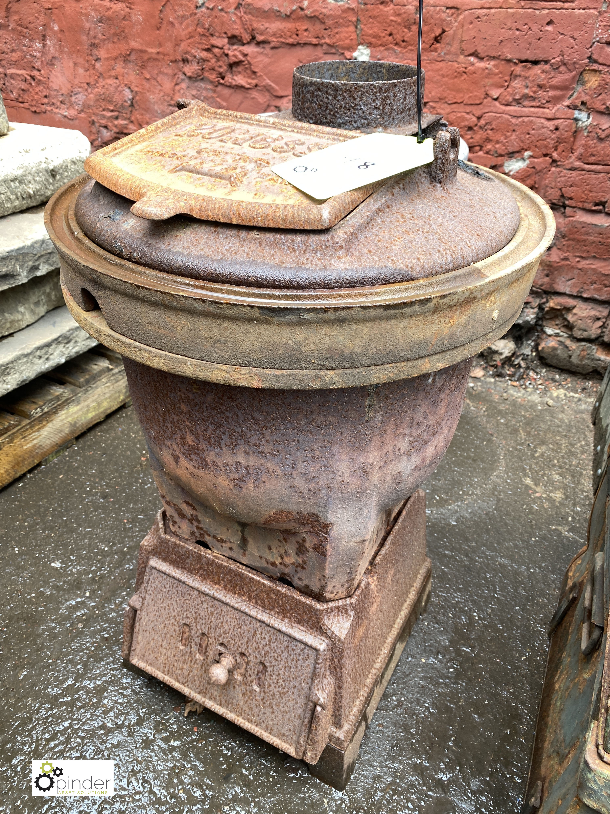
is the weathered brick near (x=529, y=34) closer than 300 cm to the camera
Answer in JSON.

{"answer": true}

Guess how far the spot at (x=56, y=49) is from the lens. Use cm. Answer in JSON.

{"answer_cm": 185.6}

Give me the range from the camera to the domed stove lid near (x=335, y=256). Use cm. Answer in JSON.

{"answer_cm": 71.3}

Between the domed stove lid near (x=335, y=256) and the cylindrical metal flue pipe near (x=355, y=93), how far is it? Use cm. Answer in JSON.

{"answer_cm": 23.1}

closer one? the stove lid near (x=221, y=170) / the spot at (x=258, y=8)
Answer in JSON.

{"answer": "stove lid near (x=221, y=170)"}

Ranking the spot at (x=349, y=206) and the spot at (x=180, y=537) by distance from the camera, which comes out farther? Answer in JSON.

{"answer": "spot at (x=180, y=537)"}

What depth would a depth sensor at the camera report for the paper price tag? Use cm. Answer in JSON.

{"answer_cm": 75.7}

Please tell me the depth of the cylindrical metal flue pipe as seen from the camera. Use cm. Answer in JSON.

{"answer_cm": 84.4}

